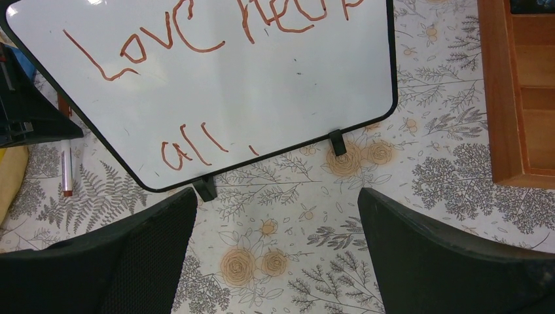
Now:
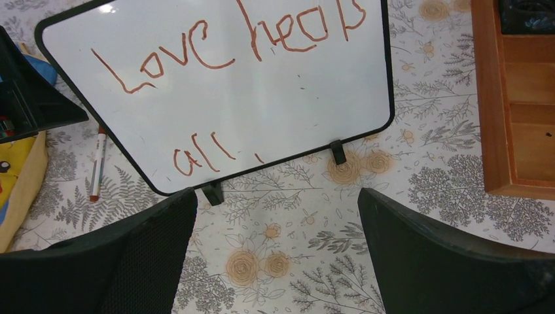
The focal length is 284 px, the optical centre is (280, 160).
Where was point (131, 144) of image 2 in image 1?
[115, 137]
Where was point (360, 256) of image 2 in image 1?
[362, 252]
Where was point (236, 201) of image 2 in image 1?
[230, 196]
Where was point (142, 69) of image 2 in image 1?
[122, 53]
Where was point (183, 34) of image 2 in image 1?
[166, 13]
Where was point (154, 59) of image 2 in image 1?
[135, 41]
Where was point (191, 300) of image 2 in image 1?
[184, 302]
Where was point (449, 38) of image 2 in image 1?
[453, 21]
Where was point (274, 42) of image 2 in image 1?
[268, 21]
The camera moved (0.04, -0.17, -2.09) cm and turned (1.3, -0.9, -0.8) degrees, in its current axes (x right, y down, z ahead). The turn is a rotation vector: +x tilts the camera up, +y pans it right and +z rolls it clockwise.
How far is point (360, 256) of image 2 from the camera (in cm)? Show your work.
Same point in image 1: (362, 252)
Lens distortion: small
Without the rotation = (362, 252) rotated by (-1.3, 0.9, 0.8) degrees = (366, 261)
Disparity in x = 366 − 360 = 6 px, too small to triangulate
Estimated depth ≈ 31.6 cm
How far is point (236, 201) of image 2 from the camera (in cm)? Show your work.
Same point in image 1: (230, 196)
Lens distortion: small
Without the rotation = (230, 196) rotated by (-1.3, 0.9, 0.8) degrees = (234, 202)
Disparity in x = 234 − 236 = -2 px, too small to triangulate
Estimated depth ≈ 35.9 cm
